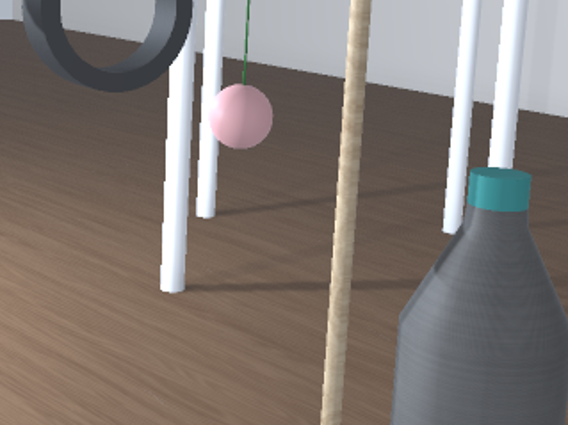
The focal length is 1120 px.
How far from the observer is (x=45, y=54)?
0.64m

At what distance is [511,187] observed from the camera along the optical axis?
536 millimetres

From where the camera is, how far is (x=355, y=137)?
80.0 centimetres

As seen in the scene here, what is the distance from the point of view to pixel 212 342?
3.917 feet

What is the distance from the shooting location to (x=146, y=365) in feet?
3.68

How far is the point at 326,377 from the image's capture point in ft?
2.77

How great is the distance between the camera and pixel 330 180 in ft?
6.73

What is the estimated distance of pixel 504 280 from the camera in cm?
53.3
